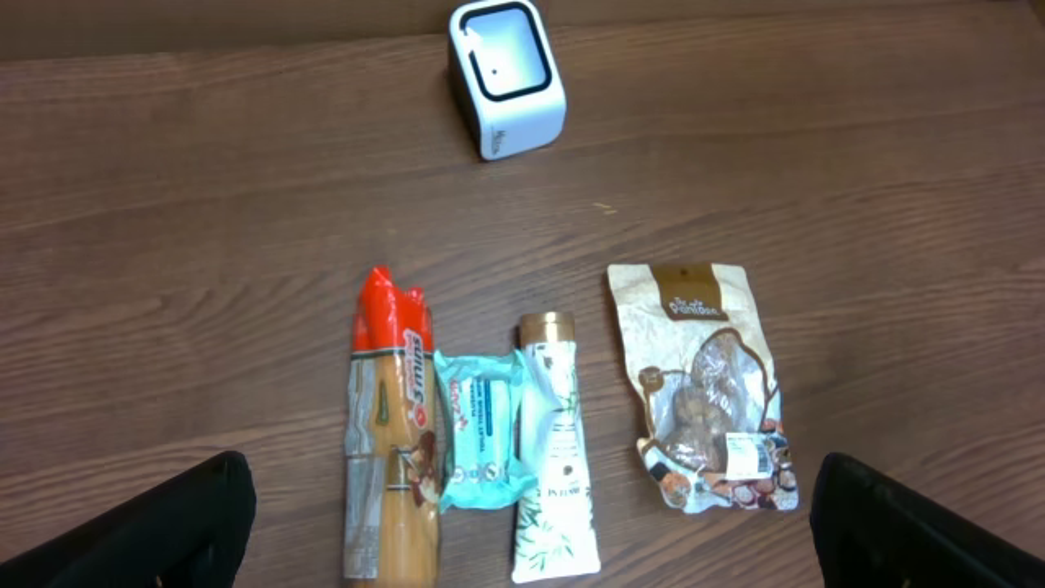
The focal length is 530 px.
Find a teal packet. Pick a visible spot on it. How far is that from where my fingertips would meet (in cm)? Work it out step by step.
Where the fingertips would meet: at (519, 483), depth ≈ 9.5 cm
Teal packet: at (484, 383), depth ≈ 43.7 cm
Forward = object depth − fingertip depth = 43.7 − 9.5 = 34.2 cm
Right of the fingertips ≈ -3.2 cm
Down from the fingertips ≈ 3.8 cm
Total distance = √(forward² + right² + down²) = √(34.2² + (-3.2)² + 3.8²) = 34.6 cm
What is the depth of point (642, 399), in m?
0.47
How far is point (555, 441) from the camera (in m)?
0.42
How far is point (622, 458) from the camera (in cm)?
46.7
